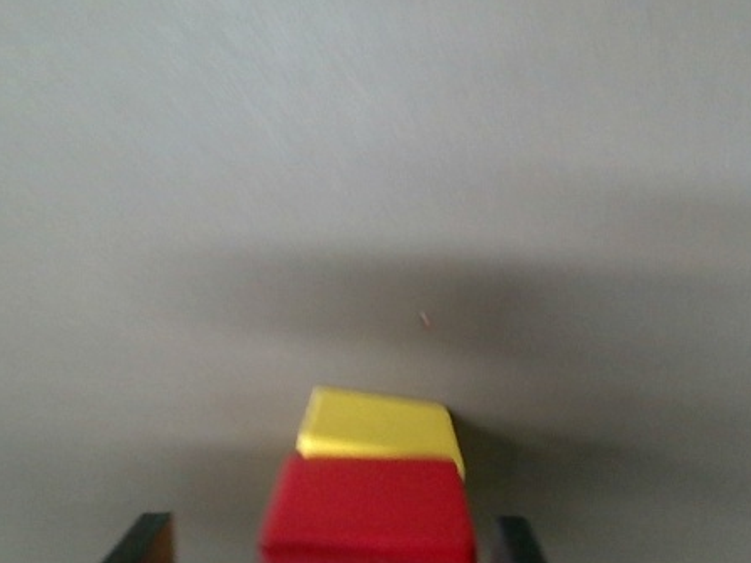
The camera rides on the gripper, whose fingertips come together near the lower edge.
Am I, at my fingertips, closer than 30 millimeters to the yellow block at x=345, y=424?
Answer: No
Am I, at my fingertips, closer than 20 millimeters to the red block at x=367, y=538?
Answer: Yes
